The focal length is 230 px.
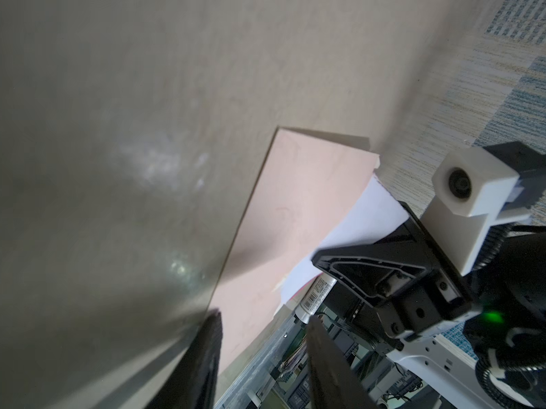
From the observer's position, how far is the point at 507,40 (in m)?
0.475

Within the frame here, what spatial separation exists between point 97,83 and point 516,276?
28.6cm

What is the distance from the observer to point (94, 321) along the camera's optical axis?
0.046 m

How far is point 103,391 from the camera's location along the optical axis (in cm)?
6.2

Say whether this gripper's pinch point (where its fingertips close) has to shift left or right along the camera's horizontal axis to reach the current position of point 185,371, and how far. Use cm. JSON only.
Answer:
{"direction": "left", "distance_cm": 2.0}

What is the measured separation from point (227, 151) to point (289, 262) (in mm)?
108

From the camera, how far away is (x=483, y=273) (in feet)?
0.710

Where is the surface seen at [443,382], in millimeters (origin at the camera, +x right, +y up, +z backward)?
(247, -242, -356)

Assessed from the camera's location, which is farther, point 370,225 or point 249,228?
point 370,225

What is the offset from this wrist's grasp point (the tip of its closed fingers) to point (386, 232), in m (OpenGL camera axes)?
(0.095, 0.028, -0.091)

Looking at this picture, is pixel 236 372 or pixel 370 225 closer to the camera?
pixel 370 225

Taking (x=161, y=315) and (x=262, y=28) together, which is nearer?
(x=262, y=28)

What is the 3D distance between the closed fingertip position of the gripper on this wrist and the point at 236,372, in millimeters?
176

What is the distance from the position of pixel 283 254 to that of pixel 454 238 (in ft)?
0.465

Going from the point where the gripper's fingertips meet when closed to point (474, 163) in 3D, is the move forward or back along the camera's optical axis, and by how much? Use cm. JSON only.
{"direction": "forward", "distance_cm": 4.7}

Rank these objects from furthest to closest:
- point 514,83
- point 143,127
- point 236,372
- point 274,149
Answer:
1. point 514,83
2. point 236,372
3. point 274,149
4. point 143,127

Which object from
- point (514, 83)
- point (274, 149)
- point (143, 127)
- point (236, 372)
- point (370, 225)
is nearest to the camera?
point (143, 127)

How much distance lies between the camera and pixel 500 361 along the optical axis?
0.227m

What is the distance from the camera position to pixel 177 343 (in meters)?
0.083

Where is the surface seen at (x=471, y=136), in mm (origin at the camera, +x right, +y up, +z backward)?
(449, 146, -540)

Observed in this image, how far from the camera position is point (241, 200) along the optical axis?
0.212 ft

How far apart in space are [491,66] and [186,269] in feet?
2.324

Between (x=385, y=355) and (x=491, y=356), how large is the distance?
0.562 ft

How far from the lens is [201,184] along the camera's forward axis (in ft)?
0.161

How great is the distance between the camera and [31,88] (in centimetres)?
2.2

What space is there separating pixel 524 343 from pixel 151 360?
309 mm

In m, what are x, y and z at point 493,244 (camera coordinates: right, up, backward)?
(0.160, -0.027, -0.176)
